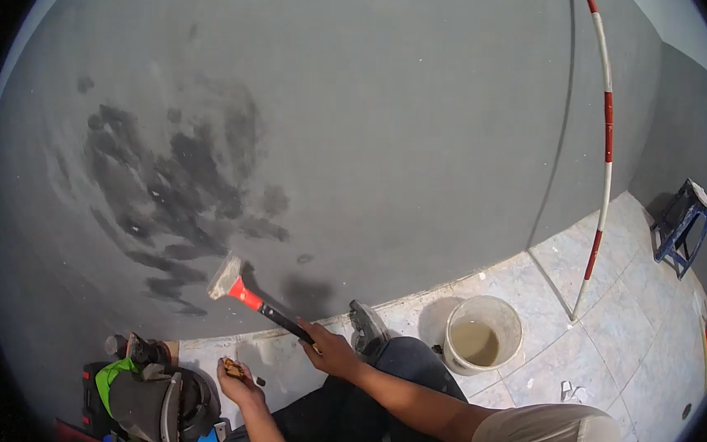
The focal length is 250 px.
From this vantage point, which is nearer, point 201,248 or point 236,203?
point 236,203

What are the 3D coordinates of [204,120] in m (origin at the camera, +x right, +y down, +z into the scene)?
(-0.239, -0.156, 0.330)

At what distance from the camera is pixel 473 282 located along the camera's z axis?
2.667 feet

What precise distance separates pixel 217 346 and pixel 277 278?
1.486 feet

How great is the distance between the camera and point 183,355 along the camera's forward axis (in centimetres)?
70.0

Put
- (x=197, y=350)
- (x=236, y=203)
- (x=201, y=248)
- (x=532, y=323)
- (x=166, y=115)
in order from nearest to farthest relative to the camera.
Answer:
(x=166, y=115) < (x=236, y=203) < (x=201, y=248) < (x=532, y=323) < (x=197, y=350)

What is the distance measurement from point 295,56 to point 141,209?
441 mm

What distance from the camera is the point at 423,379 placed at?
17.38 inches

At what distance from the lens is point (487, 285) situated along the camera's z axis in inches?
31.30

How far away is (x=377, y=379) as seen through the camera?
439 millimetres

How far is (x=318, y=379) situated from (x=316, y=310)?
22.8 cm

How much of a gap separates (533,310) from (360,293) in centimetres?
60.4

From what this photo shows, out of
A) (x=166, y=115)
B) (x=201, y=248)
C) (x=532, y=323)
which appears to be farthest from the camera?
(x=532, y=323)

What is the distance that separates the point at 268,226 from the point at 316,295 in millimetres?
287

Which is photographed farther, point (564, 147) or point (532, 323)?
point (532, 323)

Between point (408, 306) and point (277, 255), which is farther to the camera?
point (408, 306)

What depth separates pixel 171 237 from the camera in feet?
1.519

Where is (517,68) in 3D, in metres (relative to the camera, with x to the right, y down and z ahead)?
(0.342, -0.317, 0.374)

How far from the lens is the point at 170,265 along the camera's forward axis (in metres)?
0.524

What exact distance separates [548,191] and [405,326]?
0.658 m

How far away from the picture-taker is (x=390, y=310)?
2.603 ft

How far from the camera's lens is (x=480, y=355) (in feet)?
1.921

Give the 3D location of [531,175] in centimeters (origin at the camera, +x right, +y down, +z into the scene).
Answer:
(51.6, -12.6, 59.2)
